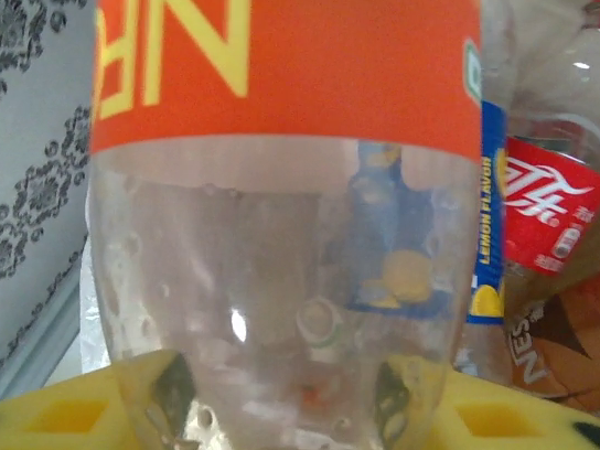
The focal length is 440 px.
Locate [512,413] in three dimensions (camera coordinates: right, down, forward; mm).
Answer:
(34, 30, 71)

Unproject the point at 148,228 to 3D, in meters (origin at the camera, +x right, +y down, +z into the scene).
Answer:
(-0.022, 0.001, 0.061)

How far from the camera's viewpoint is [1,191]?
0.295m

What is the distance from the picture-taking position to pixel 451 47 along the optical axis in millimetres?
66

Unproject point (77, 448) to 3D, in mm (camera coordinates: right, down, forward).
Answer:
(-29, 30, 56)

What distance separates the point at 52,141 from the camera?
0.319m

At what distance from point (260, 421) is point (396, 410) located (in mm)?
20

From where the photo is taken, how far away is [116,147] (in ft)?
0.208

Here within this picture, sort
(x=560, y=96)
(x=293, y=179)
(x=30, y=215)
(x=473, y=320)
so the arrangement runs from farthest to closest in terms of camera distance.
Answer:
(x=30, y=215) > (x=560, y=96) > (x=473, y=320) > (x=293, y=179)

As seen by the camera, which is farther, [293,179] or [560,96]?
[560,96]

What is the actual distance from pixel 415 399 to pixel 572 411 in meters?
0.026

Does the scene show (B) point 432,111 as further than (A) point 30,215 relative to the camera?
No

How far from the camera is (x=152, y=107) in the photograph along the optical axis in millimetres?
59

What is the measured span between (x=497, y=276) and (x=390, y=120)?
4.36 inches

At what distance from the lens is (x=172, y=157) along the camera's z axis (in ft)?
0.194

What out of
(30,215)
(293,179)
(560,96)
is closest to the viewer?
(293,179)

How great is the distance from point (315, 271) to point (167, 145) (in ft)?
0.088

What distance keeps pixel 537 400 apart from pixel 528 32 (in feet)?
0.755

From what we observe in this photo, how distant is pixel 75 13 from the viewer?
0.281m

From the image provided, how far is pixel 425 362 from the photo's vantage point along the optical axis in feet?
0.219

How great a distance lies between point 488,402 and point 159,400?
52mm

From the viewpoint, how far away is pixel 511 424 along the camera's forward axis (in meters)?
0.071
